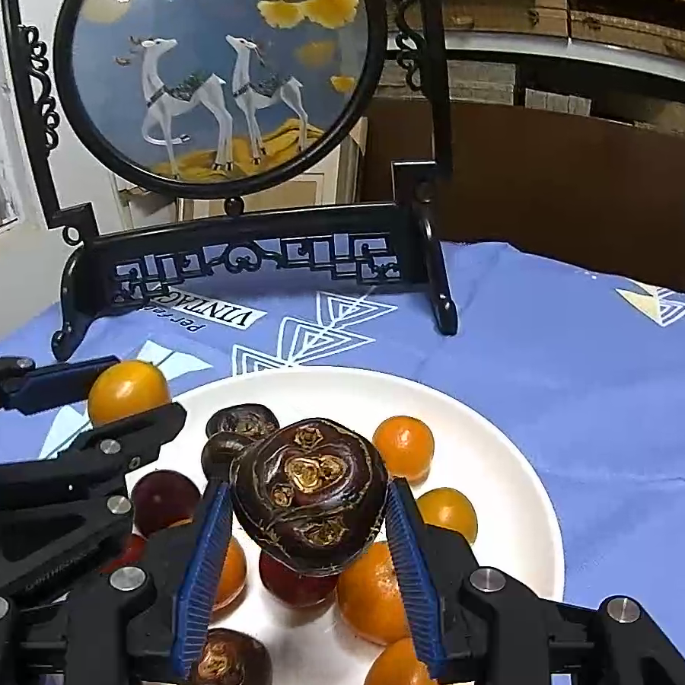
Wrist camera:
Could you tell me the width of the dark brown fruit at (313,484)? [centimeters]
3.8 cm.

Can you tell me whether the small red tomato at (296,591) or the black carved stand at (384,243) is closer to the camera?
The small red tomato.

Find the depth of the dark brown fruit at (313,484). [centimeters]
11.3 cm.

